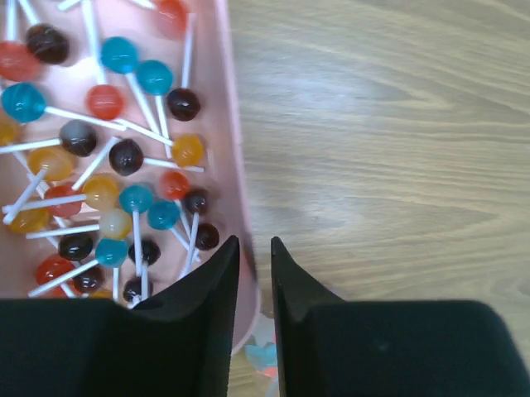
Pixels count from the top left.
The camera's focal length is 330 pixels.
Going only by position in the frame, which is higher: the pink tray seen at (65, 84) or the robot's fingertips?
The pink tray seen at (65, 84).

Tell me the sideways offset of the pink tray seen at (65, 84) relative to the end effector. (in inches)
2.9 inches left.

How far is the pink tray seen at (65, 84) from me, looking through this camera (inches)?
5.0 inches.

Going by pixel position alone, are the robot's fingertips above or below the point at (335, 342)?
Above.

